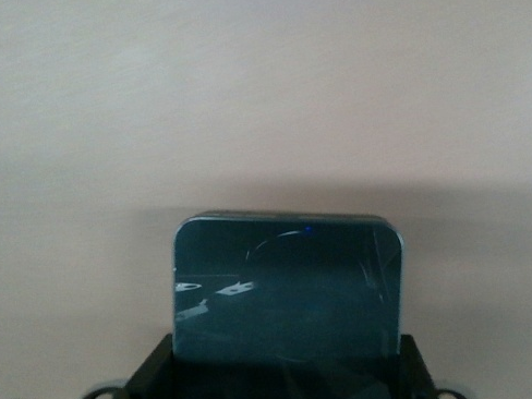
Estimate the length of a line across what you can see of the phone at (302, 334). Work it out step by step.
Actual span: about 7.3 cm
Edges: (173, 334), (399, 334)
Span in the image = 399 - 173 = 226 px
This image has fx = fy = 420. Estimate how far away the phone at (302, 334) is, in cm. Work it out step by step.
Depth = focal length * actual span / span in the image = 420 * 7.3 / 226 = 13.6 cm
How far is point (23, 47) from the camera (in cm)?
16.2
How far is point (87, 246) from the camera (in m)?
0.172
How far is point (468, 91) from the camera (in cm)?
17.4
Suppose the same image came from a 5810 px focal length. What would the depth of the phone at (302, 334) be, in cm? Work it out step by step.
Depth = focal length * actual span / span in the image = 5810 * 7.3 / 226 = 187.7 cm
